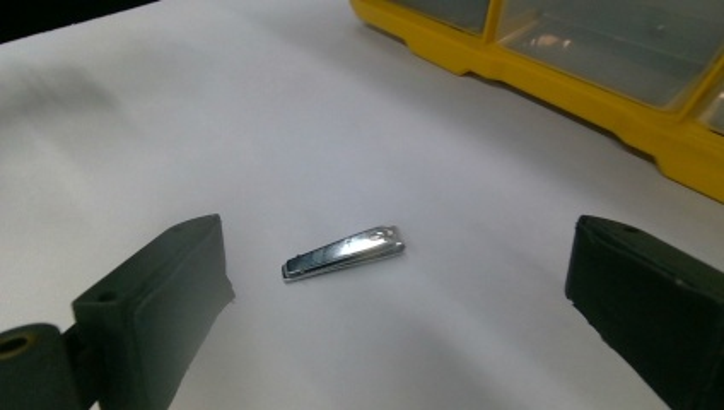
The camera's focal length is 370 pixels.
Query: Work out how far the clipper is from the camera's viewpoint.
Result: 0.172 meters
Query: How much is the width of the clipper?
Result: 0.013 meters
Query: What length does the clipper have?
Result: 0.057 meters
